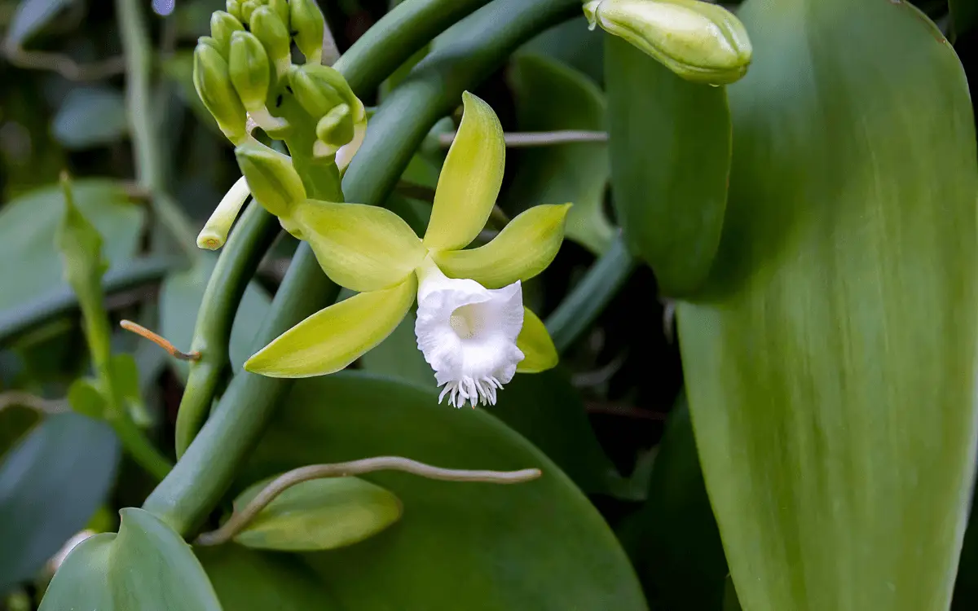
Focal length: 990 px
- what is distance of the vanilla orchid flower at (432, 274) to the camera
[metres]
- From where the picture was taken, the vanilla orchid flower at (432, 274) is about 0.235 metres away.
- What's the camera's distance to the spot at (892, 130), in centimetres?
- Looking through the camera, the spot at (892, 130) is about 24.7 centimetres away.
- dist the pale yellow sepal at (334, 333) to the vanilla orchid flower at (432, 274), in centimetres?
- Straight-line distance, the pale yellow sepal at (334, 333) to the vanilla orchid flower at (432, 274): 2.7 centimetres.
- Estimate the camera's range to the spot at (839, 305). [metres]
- In this image, the depth of the spot at (839, 305) is roughly 0.240 metres.
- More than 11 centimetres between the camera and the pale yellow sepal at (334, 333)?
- yes
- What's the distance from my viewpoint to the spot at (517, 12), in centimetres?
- The spot at (517, 12) is at a depth of 26.4 centimetres.
